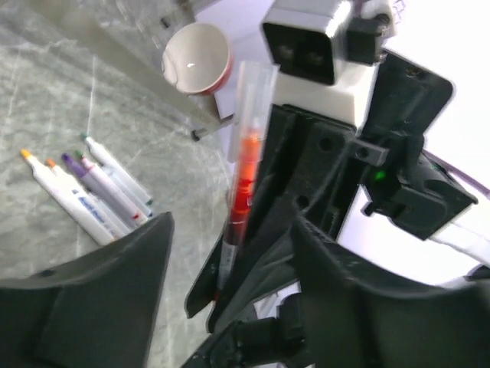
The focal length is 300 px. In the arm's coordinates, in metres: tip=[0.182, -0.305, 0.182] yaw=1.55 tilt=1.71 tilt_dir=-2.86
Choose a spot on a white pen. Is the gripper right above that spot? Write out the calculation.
White pen: pixel (97, 149)
Going straight down, the gripper lands at: (232, 221)
Gap right in the picture ~ -0.027 m
Gap up in the picture ~ 0.162 m
Picture right, in the arm's axes = (cos(yaw), sin(yaw)) = (cos(1.55), sin(1.55)) = (0.021, 1.000)
Picture up, in the arm's axes = (-sin(yaw), cos(yaw)) = (-1.000, 0.021)
Move = gap right * picture right + gap up * picture up = -0.027 * (0.021, 1.000) + 0.162 * (-1.000, 0.021) = (-0.163, -0.024) m
Target = tip + move = (0.182, -0.305) + (-0.163, -0.024) = (0.019, -0.329) m
Distance to move = sqrt((-0.163)**2 + (-0.024)**2) = 0.165 m
Lined up (within 0.02 m)? 0.165 >= 0.02, so no
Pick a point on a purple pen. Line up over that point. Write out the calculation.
Purple pen: pixel (82, 174)
Going straight down, the gripper lands at: (232, 221)
Gap right in the picture ~ -0.021 m
Gap up in the picture ~ 0.126 m
Picture right, in the arm's axes = (cos(yaw), sin(yaw)) = (cos(1.55), sin(1.55)) = (0.021, 1.000)
Picture up, in the arm's axes = (-sin(yaw), cos(yaw)) = (-1.000, 0.021)
Move = gap right * picture right + gap up * picture up = -0.021 * (0.021, 1.000) + 0.126 * (-1.000, 0.021) = (-0.126, -0.018) m
Target = tip + move = (0.182, -0.305) + (-0.126, -0.018) = (0.056, -0.323) m
Distance to move = sqrt((-0.126)**2 + (-0.018)**2) = 0.127 m
Lined up already (within 0.02 m)? 0.127 >= 0.02, so no
